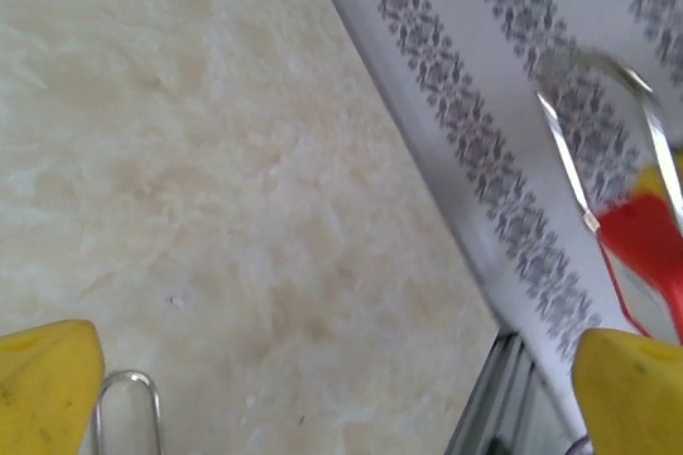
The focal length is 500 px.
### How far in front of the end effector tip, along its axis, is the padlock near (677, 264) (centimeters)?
Around 3 cm to go.

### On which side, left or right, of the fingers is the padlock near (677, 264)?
I'd say right.

